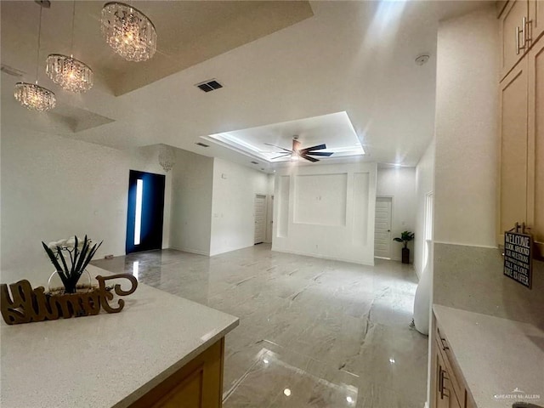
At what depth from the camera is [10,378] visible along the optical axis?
672 mm

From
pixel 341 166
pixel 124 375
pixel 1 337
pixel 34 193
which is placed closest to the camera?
pixel 124 375

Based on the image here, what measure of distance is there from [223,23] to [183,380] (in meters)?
2.48

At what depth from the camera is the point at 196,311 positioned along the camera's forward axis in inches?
47.0

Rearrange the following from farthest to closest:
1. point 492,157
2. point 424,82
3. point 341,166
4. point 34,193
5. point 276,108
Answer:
point 341,166 → point 34,193 → point 276,108 → point 424,82 → point 492,157

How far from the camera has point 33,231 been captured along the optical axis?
4426mm

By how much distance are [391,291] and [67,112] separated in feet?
22.7

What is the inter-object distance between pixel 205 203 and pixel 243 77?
476 centimetres

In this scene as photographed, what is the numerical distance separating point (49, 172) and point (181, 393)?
5842 mm

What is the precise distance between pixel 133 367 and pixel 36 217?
18.6 ft

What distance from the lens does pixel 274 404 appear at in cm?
166

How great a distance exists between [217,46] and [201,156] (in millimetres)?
4967

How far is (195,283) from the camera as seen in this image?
410 cm

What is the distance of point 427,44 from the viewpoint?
1696 mm

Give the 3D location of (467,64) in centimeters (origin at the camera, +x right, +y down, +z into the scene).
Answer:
(127, -91, 143)

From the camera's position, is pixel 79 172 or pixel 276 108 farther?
pixel 79 172

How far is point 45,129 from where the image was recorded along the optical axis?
14.6 ft

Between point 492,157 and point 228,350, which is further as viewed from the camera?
point 228,350

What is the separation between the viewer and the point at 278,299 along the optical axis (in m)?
3.49

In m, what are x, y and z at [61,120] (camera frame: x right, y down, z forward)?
(-4.22, -1.68, 4.43)

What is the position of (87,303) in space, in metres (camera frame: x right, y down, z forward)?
(-0.91, 0.49, 1.09)

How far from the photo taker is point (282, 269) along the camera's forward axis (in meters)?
5.17

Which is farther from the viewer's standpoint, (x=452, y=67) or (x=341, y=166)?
(x=341, y=166)
